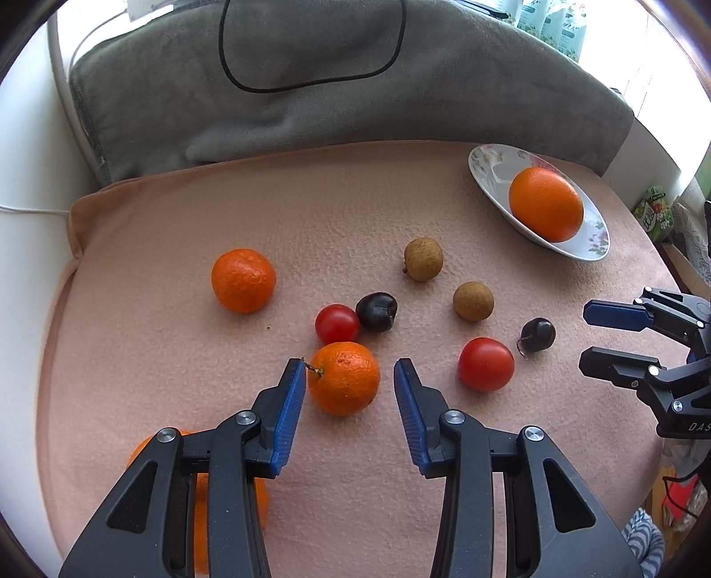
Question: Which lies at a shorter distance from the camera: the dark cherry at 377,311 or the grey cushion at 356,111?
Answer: the dark cherry

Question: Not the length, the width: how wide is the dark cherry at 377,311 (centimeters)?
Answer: about 2.4 cm

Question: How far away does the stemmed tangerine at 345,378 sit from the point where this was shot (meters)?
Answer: about 0.120 m

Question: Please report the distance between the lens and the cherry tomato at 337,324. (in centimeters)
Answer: about 14.7 cm

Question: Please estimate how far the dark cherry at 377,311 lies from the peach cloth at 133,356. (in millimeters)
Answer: about 167 mm

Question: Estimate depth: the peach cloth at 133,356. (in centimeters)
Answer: about 14.0 cm

